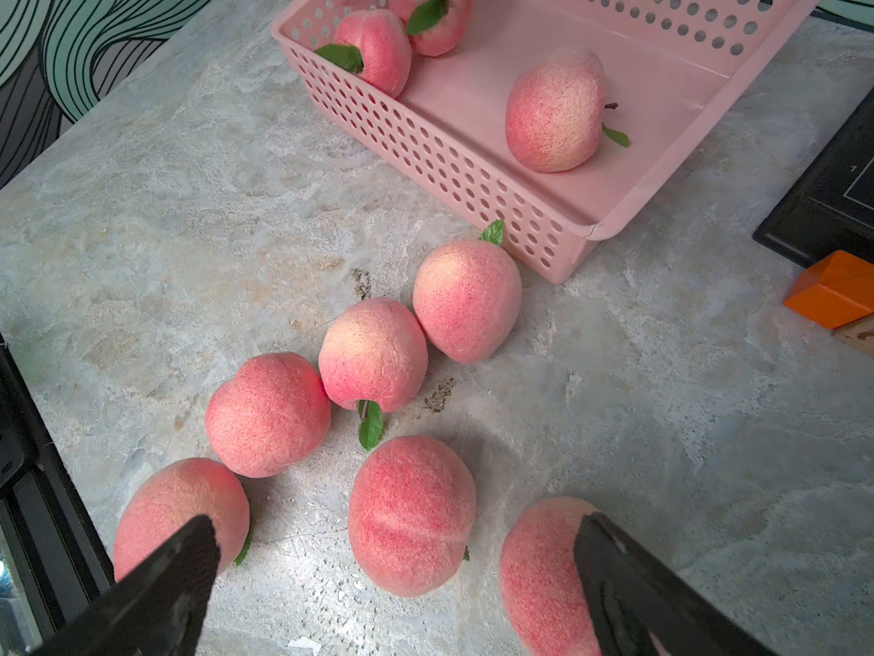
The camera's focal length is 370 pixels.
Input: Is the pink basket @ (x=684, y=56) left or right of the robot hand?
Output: right
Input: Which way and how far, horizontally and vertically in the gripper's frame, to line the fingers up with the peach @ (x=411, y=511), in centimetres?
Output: right: 1.1 / down: 7.8
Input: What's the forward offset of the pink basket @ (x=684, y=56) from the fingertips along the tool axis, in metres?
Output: 0.326
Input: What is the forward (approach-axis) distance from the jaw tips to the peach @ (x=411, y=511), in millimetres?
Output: 68
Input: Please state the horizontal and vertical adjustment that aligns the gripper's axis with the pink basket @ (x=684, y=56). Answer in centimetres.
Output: right: 25.7 / up: 14.1
